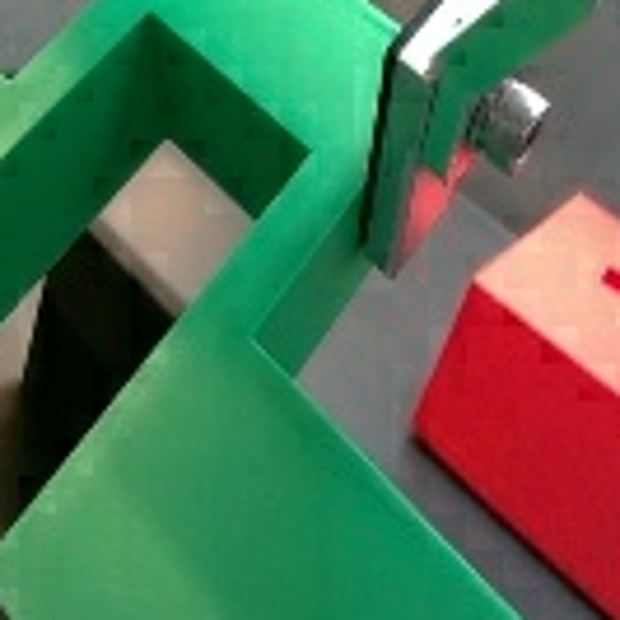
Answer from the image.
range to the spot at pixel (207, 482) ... 10.5 centimetres
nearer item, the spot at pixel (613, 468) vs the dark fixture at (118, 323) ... The dark fixture at (118, 323)
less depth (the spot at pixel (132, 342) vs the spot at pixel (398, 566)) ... The spot at pixel (398, 566)
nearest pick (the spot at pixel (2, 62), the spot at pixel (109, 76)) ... The spot at pixel (109, 76)
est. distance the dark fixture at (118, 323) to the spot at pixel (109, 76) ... 5.0 centimetres
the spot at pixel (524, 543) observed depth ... 26.8 centimetres
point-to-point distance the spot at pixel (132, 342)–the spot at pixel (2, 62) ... 20.8 centimetres
